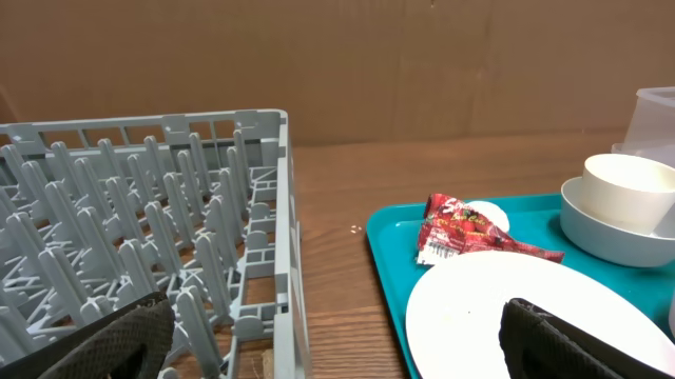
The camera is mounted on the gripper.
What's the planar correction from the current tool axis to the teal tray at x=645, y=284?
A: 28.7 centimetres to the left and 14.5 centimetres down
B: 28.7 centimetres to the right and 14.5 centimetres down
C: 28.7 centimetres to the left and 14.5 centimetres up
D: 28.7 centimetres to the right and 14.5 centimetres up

B

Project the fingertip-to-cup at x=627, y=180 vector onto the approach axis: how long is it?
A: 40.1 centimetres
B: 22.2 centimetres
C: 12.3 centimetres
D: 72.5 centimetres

B

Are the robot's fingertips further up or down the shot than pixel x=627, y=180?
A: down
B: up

A

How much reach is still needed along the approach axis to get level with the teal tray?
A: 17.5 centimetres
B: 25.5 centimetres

A

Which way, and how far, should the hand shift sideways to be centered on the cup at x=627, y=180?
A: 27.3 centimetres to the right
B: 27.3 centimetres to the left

A

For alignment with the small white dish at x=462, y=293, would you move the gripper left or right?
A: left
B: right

B

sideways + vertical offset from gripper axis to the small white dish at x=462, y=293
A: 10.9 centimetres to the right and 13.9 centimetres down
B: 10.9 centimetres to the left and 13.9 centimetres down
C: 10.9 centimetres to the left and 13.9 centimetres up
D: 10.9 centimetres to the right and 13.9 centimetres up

A

